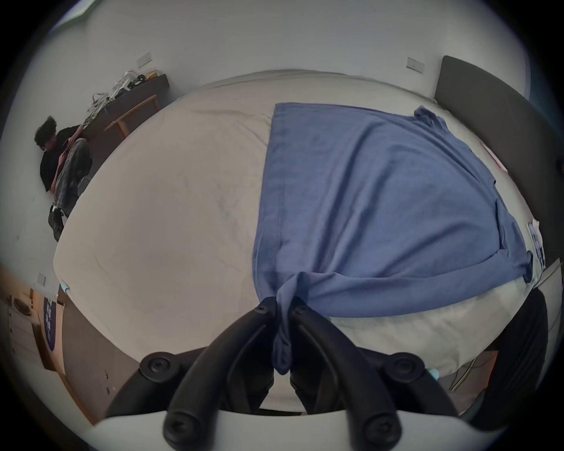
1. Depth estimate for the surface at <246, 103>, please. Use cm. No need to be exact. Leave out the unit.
42
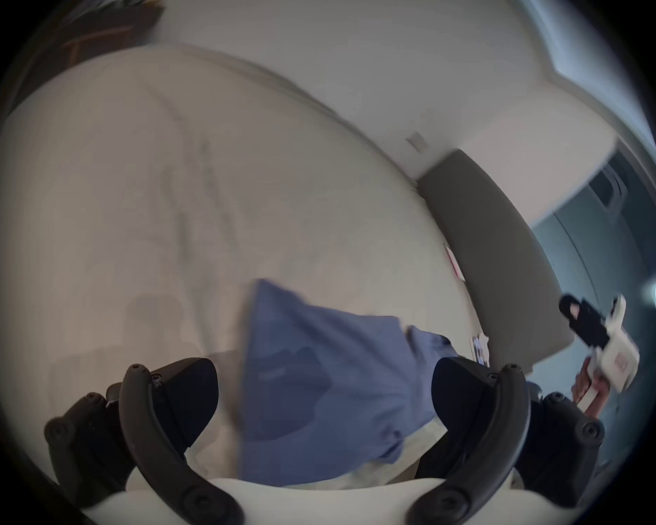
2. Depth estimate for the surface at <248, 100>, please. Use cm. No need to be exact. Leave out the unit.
41
